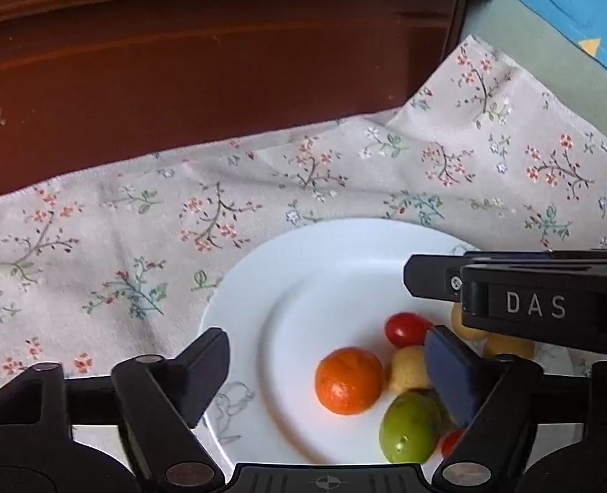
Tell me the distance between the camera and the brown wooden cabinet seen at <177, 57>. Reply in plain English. Relative to the camera, the brown wooden cabinet seen at <177, 57> sits at a depth of 11.5 inches.
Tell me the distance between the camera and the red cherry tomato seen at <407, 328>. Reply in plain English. Relative to the camera, the red cherry tomato seen at <407, 328> sits at a depth of 9.4 inches.
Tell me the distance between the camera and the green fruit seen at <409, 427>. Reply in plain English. Relative to the camera, the green fruit seen at <409, 427> sits at a depth of 7.6 inches.
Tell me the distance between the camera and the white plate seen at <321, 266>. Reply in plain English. Relative to the camera, the white plate seen at <321, 266> sits at a depth of 11.1 inches.
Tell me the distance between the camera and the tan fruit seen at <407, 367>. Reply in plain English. Relative to the camera, the tan fruit seen at <407, 367> sits at a depth of 8.6 inches.
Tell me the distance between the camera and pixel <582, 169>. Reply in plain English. Relative to the camera, pixel <582, 169> sits at a depth of 12.0 inches.
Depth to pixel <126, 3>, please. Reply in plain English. The z-distance from the camera to pixel <126, 3> is 9.7 inches.
